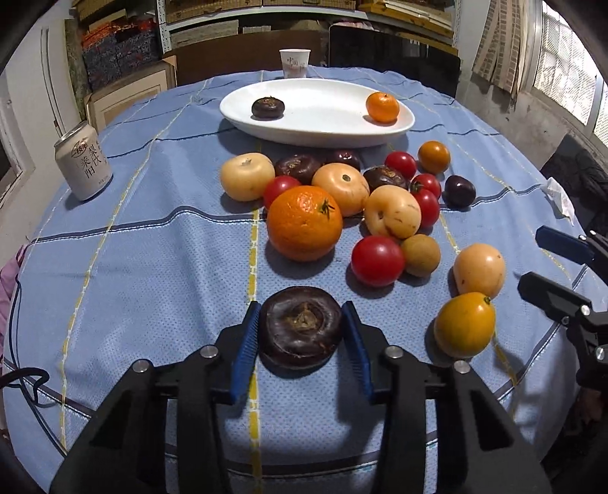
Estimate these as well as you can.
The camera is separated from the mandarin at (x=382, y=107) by 25.4 centimeters.
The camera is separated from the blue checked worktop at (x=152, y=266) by 14.5 centimeters.
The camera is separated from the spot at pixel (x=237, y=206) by 18.1 centimeters.
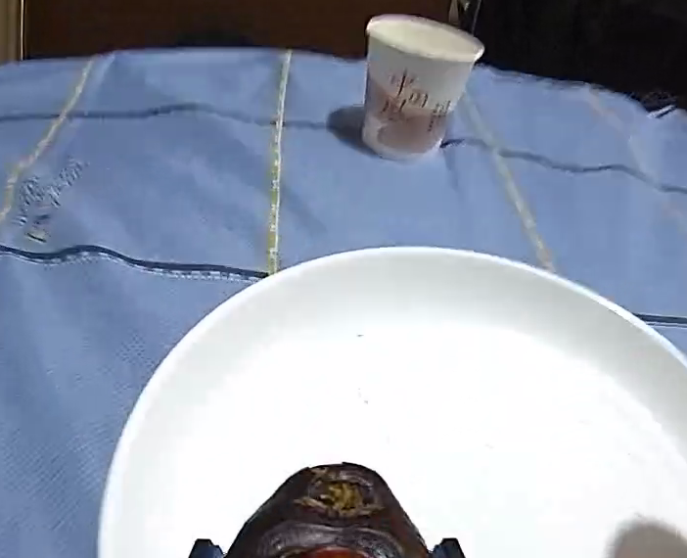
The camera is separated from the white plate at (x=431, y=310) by 25.2 centimeters.
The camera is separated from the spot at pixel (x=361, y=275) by 24.5 centimeters.
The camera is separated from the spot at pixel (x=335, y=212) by 33.8 centimeters.
